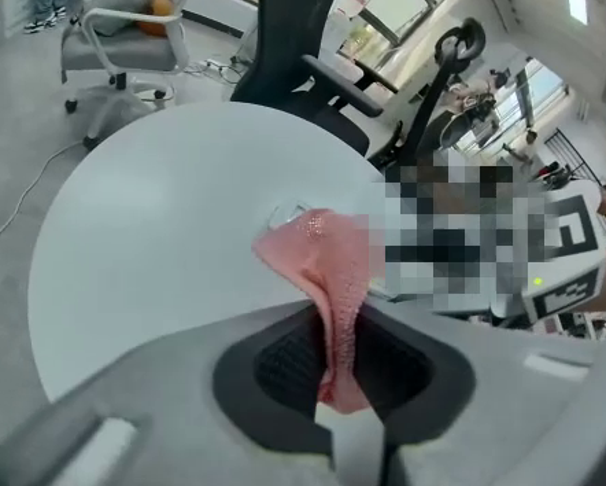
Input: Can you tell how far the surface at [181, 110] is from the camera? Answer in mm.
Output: Somewhere near 189 millimeters.
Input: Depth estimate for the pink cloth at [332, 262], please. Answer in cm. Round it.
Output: Its depth is about 10 centimeters.
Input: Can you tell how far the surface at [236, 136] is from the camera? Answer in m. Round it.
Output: Roughly 0.22 meters.
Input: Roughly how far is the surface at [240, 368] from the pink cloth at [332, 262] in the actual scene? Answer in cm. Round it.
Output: My estimate is 6 centimeters.
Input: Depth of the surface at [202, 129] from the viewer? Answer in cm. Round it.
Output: The camera is 20 centimeters from the surface at [202, 129].
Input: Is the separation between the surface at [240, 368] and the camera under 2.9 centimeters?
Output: No
